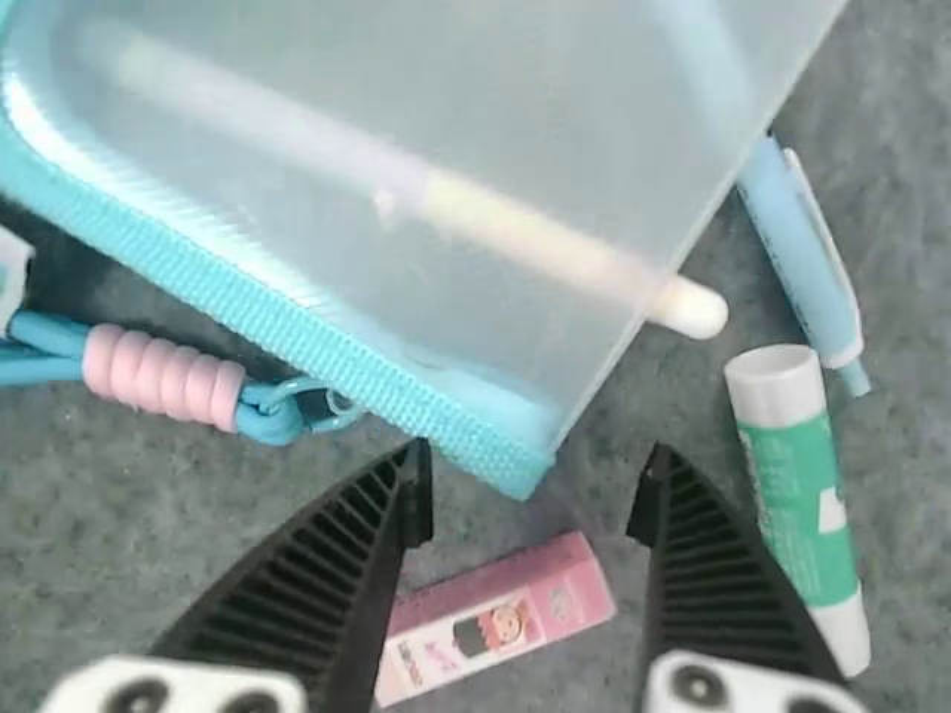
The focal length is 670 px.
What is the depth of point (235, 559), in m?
0.158
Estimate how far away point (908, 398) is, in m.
0.170
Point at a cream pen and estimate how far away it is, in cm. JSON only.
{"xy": [448, 208], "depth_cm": 14.5}
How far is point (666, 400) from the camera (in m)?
0.162
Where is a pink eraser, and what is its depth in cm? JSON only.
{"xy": [498, 615], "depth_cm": 15.2}
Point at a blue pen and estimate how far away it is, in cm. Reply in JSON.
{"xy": [803, 253], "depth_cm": 15.6}
